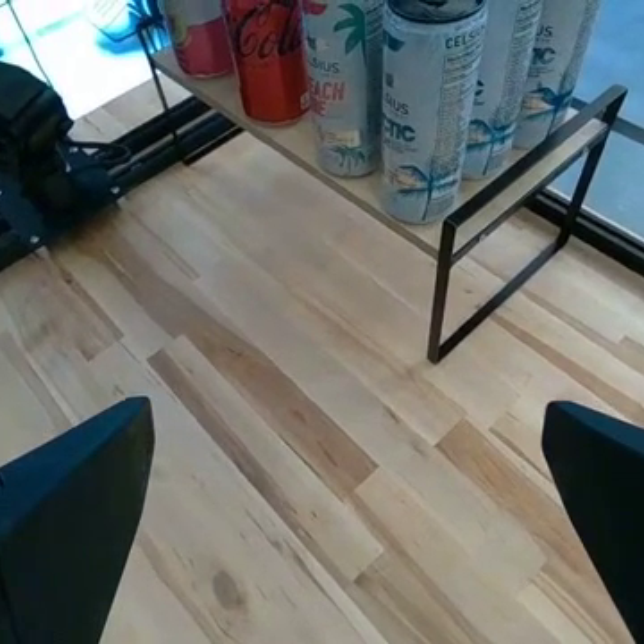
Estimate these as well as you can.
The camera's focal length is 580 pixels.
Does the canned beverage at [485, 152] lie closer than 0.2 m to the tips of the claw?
No
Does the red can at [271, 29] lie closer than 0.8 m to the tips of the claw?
Yes
